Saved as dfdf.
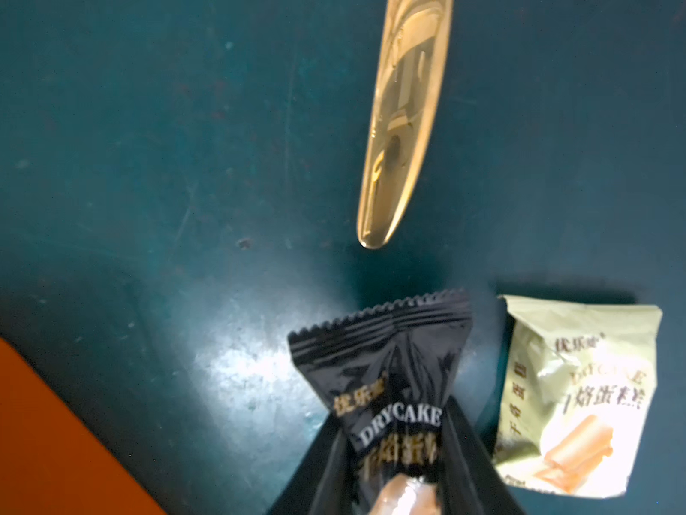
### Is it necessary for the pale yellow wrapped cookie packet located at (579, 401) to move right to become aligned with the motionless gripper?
no

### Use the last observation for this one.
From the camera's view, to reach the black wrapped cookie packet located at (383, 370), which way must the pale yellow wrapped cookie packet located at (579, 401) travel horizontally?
left

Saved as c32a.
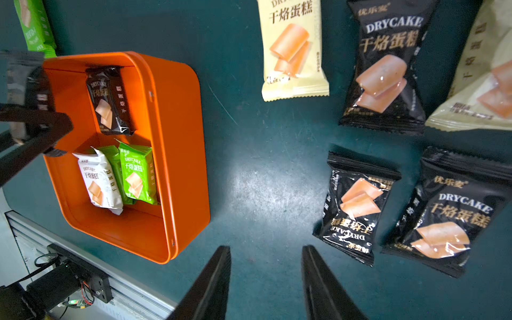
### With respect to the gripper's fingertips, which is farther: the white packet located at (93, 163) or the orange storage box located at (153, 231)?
the white packet

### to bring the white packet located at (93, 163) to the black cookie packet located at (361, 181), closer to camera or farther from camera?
closer

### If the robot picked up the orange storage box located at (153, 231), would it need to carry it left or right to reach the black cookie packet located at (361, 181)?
right

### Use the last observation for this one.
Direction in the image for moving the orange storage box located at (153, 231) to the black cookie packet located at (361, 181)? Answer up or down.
up

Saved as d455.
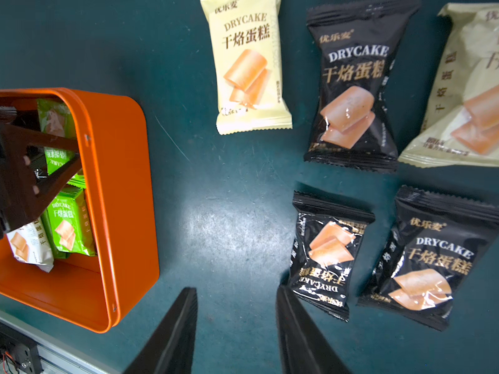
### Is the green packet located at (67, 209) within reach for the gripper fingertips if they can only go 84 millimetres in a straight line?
no

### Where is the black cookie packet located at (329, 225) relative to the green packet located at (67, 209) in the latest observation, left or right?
right

